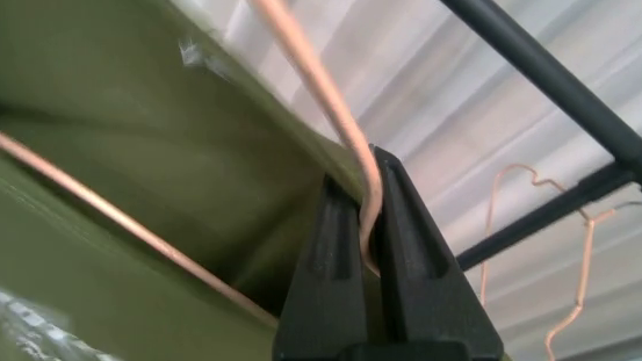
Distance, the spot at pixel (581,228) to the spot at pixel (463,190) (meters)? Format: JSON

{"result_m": 0.354}

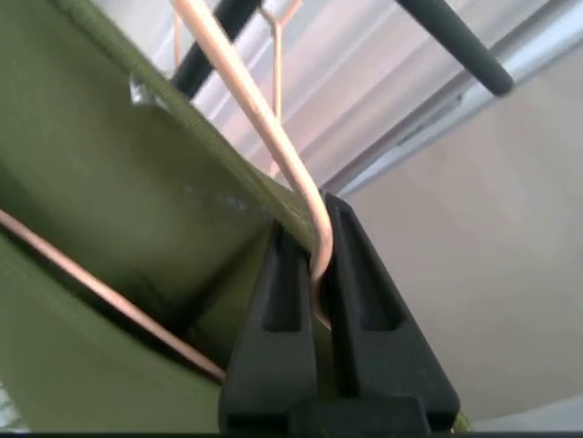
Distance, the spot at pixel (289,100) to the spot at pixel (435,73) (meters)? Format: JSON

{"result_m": 0.492}

